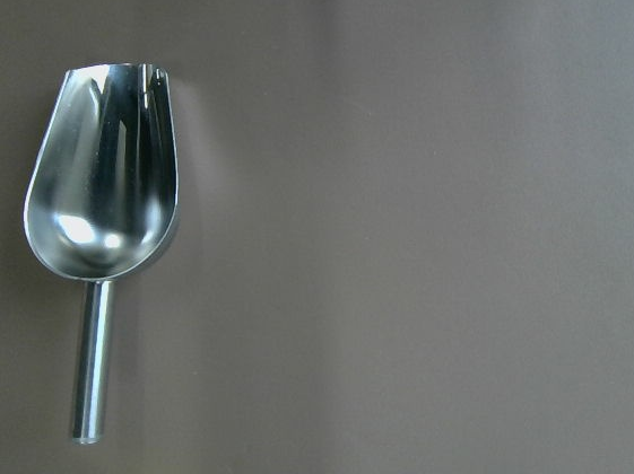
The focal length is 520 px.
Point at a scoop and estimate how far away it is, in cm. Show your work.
Position in the image: (102, 200)
Edge pixels: (25, 227), (149, 263)
Apparent size = sqrt((149 - 25)^2 + (263 - 227)^2) = 129 px
Physical size ≈ 7.7 cm
Depth = focal length * physical size / apparent size = 520 * 7.7 / 129 = 31.0 cm
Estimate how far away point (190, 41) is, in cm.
35.7
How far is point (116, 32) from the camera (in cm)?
36.0
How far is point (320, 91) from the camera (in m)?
0.35
